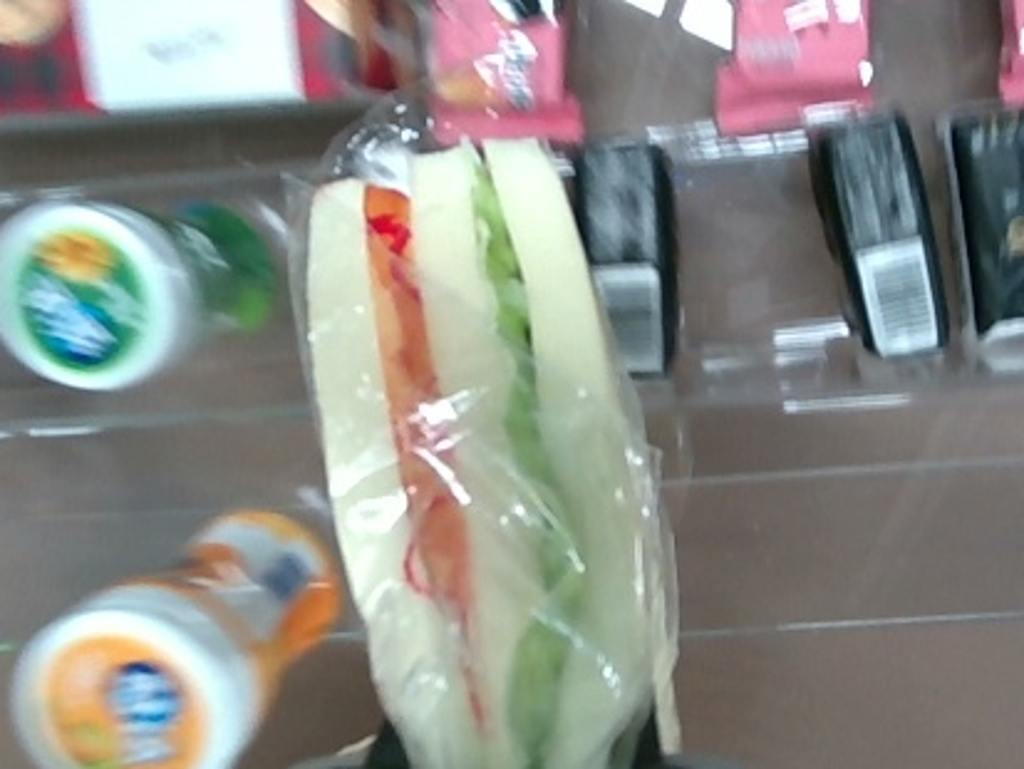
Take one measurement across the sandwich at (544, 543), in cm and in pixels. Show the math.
Real span: about 4.2 cm
Edge pixels: (348, 579), (661, 523)
Span in pixels = sqrt((661 - 348)^2 + (579 - 523)^2) = 318 px
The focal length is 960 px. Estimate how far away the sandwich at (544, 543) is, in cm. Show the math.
Distance from the camera = focal length * real span / span in pixels = 960 * 4.2 / 318 = 12.7 cm
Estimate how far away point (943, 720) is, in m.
0.45
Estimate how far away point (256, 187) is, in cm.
41.3
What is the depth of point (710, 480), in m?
0.44
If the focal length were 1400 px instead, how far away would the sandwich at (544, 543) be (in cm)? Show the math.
Distance from the camera = focal length * real span / span in pixels = 1400 * 4.2 / 318 = 18.5 cm
